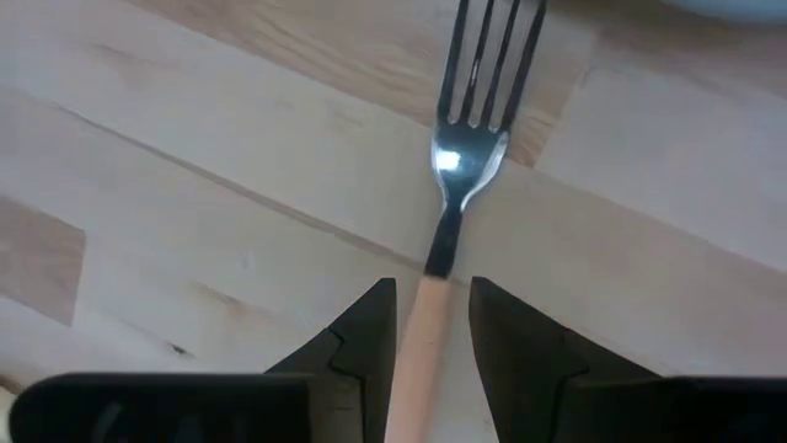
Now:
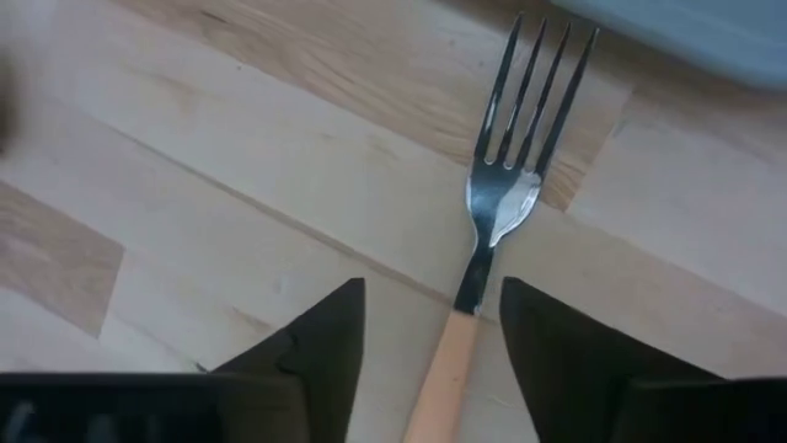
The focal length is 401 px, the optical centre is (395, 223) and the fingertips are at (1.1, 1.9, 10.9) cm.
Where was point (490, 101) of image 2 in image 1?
[449, 55]
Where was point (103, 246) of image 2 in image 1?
[66, 234]
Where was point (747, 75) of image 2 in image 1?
[718, 7]
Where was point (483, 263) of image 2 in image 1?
[453, 225]
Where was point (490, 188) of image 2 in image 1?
[455, 149]
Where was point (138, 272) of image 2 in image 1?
[104, 258]
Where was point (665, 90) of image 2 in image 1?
[634, 31]
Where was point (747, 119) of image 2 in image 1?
[721, 59]
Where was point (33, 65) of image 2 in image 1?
out of view
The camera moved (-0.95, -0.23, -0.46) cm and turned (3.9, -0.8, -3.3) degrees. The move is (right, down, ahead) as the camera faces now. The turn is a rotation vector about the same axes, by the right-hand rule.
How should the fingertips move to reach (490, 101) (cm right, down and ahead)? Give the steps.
In image 1: (449, 55)
Lens distortion: small
Without the rotation = (449, 55) rotated by (-3.9, 0.8, 3.3) degrees = (462, 89)
Shift in x = 462 - 490 = -28 px
Pixels from centre = 462 - 395 = 67 px
Depth = (focal length * move right - pixels from centre * move ahead) / shift = (401 * (-0.95) - 67 * (-0.46)) / (-28) = (-380.95 - (-30.82)) / (-28) = -350.13 / (-28) = 12.5 cm
Right of the camera = (x - centre x) * depth / focal length = (490 - 395) * 12.5 / 401 = 3.0 cm
Down from the camera = (y - centre y) * depth / focal length = (101 - 223) * 12.5 / 401 = -3.8 cm
Offset = (right, down, depth) - fingertips = (3.0, -3.8, 12.5) - (1.1, 1.9, 10.9) = (1.9, -5.7, 1.6) cm
Is that point where the fingertips would close? no
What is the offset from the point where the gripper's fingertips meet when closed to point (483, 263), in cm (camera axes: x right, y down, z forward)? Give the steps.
In image 1: (453, 225)
Lens distortion: small
Without the rotation = (453, 225) rotated by (-3.9, 0.8, 3.3) degrees = (458, 256)
Shift in x = 458 - 483 = -25 px
Pixels from centre = 458 - 395 = 63 px
Depth = (focal length * move right - pixels from centre * move ahead) / shift = (401 * (-0.95) - 63 * (-0.46)) / (-25) = (-380.95 - (-28.98)) / (-25) = -351.97 / (-25) = 14.1 cm
Right of the camera = (x - centre x) * depth / focal length = (483 - 395) * 14.1 / 401 = 3.1 cm
Down from the camera = (y - centre y) * depth / focal length = (263 - 223) * 14.1 / 401 = 1.4 cm
Offset = (right, down, depth) - fingertips = (3.1, 1.4, 14.1) - (1.1, 1.9, 10.9) = (2.0, -0.5, 3.2) cm
Is that point where the fingertips would close? no
